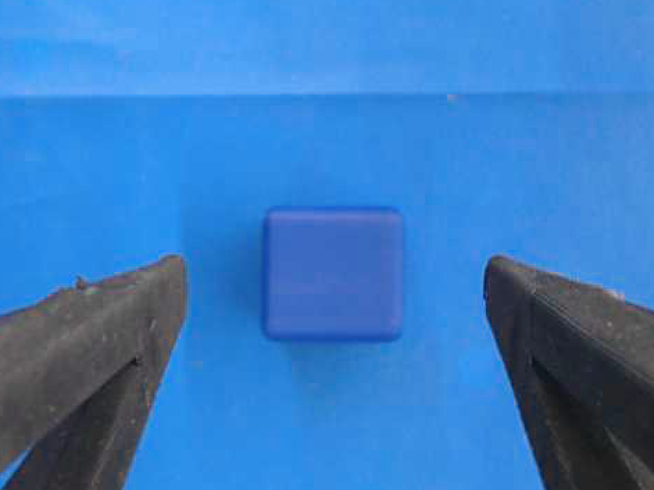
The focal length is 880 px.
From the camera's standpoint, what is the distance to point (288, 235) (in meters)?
0.260

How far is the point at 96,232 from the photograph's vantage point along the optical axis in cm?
29.9

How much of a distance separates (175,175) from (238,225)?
0.027 meters

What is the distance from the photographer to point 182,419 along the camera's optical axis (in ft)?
0.972

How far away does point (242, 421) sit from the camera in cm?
29.6

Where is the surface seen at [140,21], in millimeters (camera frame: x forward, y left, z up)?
(302, 64, 77)

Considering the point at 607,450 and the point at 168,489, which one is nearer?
the point at 607,450

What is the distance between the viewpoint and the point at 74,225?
0.981 ft

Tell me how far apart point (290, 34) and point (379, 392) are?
12.5cm

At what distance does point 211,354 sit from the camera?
0.976 ft

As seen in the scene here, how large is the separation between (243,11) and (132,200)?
75 mm

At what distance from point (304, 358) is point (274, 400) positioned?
0.017 m

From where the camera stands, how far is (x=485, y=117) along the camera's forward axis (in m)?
0.300

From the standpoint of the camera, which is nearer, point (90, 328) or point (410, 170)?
point (90, 328)

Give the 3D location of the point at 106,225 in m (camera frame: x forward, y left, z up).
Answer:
(0.299, 0.075, 0.007)

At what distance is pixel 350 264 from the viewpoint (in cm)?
25.9

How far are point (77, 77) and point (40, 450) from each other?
0.195 meters

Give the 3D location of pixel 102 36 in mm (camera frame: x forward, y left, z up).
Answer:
(302, 77, 71)

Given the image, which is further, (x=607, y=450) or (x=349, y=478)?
(x=349, y=478)

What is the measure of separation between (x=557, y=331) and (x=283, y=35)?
0.667 ft

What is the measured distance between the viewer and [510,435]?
0.970 feet
